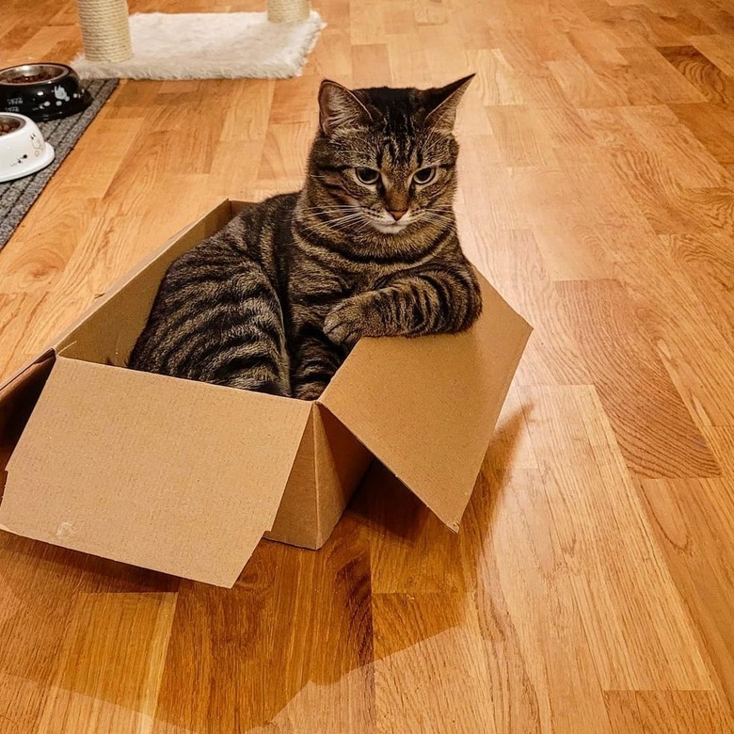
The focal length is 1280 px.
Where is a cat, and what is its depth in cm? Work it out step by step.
Pixel: (326, 253)
Endpoints: (167, 374), (472, 75)
Apparent size = √((472 − 167)² + (374 − 75)²) = 427 px
True size ≈ 37.9 cm
Distance = focal length × true size ÷ apparent size = 1280 × 37.9 ÷ 427 = 113.6 cm
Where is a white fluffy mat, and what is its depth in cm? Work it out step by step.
Pixel: (211, 48)
Endpoints: (71, 63), (316, 39)
Apparent size = √((316 − 71)² + (63 − 39)²) = 246 px
True size ≈ 43.3 cm
Distance = focal length × true size ÷ apparent size = 1280 × 43.3 ÷ 246 = 225.3 cm
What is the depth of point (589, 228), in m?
1.538
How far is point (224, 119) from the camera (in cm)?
191.3
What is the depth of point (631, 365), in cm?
126.7
